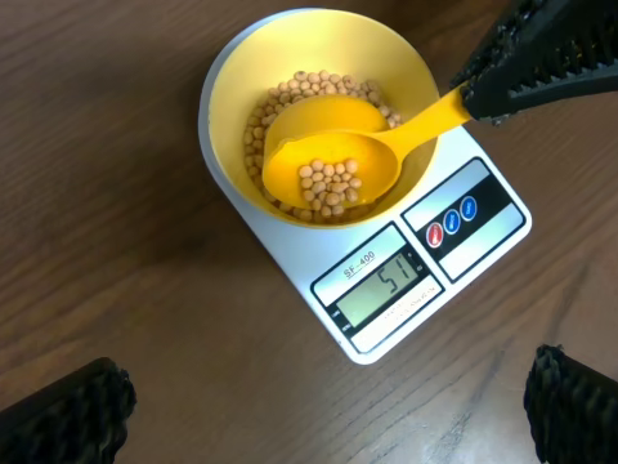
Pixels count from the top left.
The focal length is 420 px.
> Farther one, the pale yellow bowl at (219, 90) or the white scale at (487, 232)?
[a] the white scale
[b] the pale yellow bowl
a
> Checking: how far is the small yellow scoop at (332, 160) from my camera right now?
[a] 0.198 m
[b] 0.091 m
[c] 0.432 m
a
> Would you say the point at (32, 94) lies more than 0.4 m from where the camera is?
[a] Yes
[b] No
b
